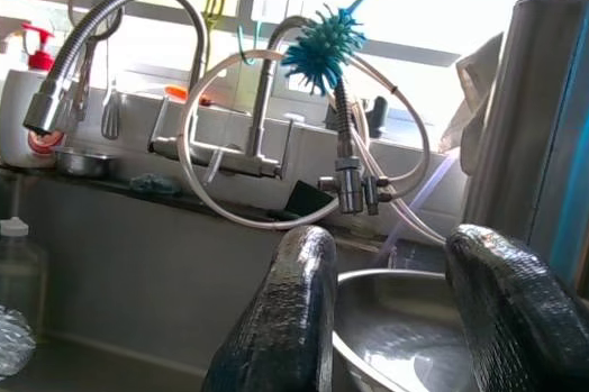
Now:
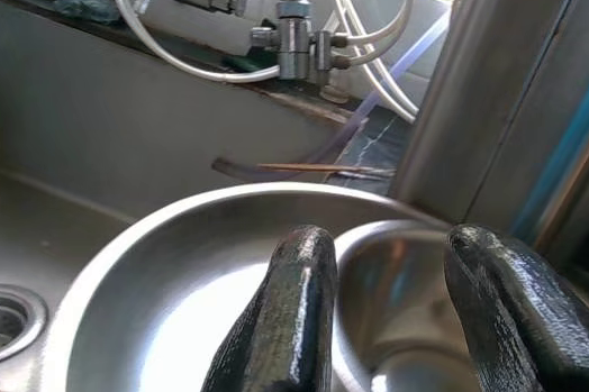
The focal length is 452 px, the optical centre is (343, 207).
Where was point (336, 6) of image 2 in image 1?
[365, 162]
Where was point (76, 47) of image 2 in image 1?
[144, 216]
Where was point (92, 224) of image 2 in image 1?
[145, 373]
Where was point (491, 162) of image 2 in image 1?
[526, 241]
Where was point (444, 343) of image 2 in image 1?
hidden
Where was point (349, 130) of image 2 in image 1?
[383, 256]
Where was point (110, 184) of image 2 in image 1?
[161, 334]
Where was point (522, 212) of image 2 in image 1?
[556, 274]
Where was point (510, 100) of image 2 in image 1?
[530, 196]
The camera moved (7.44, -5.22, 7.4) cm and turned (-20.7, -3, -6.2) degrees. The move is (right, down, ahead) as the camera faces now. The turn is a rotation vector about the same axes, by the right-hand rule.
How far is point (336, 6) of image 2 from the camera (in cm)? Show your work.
Same point in image 1: (365, 162)
Lens distortion: small
Corrected for the turn = (365, 162) rotated by (20.7, 3, 6.2) degrees = (408, -13)
Disparity in x = 408 - 336 = 72 px
Pixels from centre = 408 - 343 = 65 px
Depth = (focal length · move right - pixels from centre · move ahead) / disparity = (452 · 7.44 - 65 · 7.4) / 72 = (3362.88 - 481) / 72 = 2881.88 / 72 = 40.0 cm
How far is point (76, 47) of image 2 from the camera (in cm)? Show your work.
Same point in image 1: (144, 216)
Lens distortion: small
Corrected for the turn = (144, 216) rotated by (20.7, 3, 6.2) degrees = (169, 26)
Disparity in x = 169 - 76 = 93 px
Pixels from centre = 169 - 343 = -174 px
Depth = (focal length · move right - pixels from centre · move ahead) / disparity = (452 · 7.44 - (-174) · 7.4) / 93 = (3362.88 - (-1287.6)) / 93 = 4650.48 / 93 = 50.0 cm
